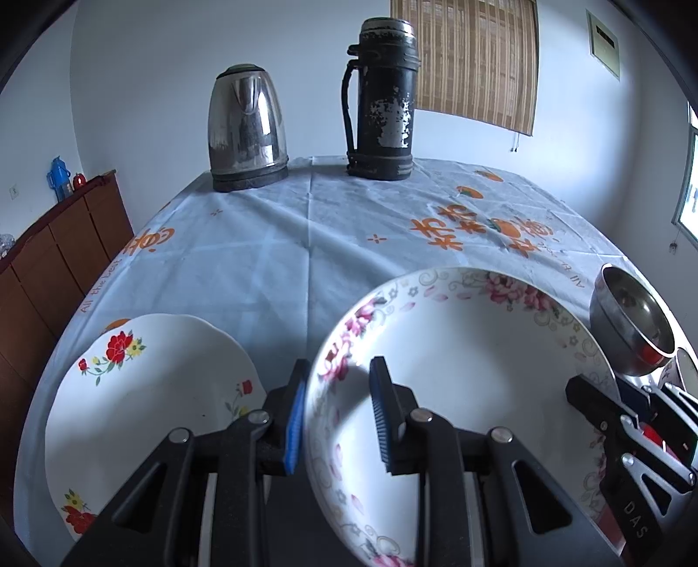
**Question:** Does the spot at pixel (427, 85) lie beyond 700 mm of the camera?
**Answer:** yes

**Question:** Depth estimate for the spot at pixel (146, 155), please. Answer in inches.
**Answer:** About 54.4 in from the camera.

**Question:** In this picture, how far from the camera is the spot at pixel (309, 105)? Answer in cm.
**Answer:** It's 132.5 cm away.

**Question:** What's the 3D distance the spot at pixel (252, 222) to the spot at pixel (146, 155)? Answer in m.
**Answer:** Best guess: 1.958 m.

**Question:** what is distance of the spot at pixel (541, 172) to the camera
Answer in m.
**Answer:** It's 1.568 m away.

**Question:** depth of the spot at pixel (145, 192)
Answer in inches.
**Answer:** Depth: 62.2 in.

